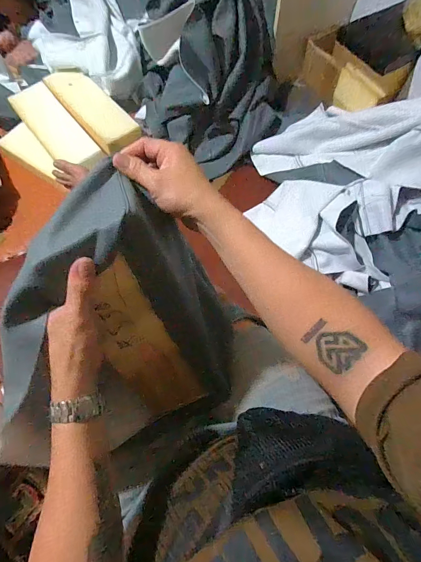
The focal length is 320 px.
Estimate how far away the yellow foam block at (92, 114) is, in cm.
100.5
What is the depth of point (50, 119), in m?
0.946
